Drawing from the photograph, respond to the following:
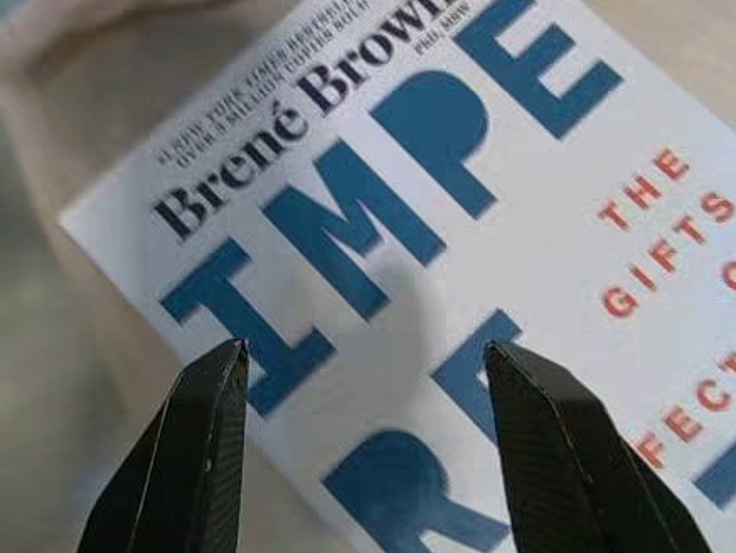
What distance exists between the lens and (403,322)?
0.165m

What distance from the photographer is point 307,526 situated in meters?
0.157

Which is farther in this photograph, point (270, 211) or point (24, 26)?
point (270, 211)

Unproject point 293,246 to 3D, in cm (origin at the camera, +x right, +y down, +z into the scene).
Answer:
(-1.9, -0.7, 17.1)

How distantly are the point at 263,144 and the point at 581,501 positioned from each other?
12.8 cm

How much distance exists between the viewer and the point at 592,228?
17.0 centimetres

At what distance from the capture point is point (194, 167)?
176 mm

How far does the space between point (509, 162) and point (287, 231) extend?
0.193 ft

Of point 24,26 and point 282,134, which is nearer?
point 24,26

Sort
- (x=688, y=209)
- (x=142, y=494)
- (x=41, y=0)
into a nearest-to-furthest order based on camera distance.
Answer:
1. (x=142, y=494)
2. (x=41, y=0)
3. (x=688, y=209)

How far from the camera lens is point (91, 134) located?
0.587 feet

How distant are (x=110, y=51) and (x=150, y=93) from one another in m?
0.018

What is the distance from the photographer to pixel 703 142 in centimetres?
17.4

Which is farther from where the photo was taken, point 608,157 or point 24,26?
point 608,157

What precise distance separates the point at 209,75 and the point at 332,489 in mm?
112

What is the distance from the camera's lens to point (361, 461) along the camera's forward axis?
15.9 centimetres

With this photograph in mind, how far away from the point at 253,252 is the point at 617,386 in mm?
92

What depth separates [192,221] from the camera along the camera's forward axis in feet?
0.567

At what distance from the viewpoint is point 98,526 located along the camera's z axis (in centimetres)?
6.8

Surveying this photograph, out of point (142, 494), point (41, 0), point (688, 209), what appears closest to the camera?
point (142, 494)

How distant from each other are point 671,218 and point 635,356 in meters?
0.035

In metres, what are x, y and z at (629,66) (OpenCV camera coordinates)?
(0.067, -0.054, 0.180)

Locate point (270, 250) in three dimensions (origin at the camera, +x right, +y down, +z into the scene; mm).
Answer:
(-25, -7, 171)
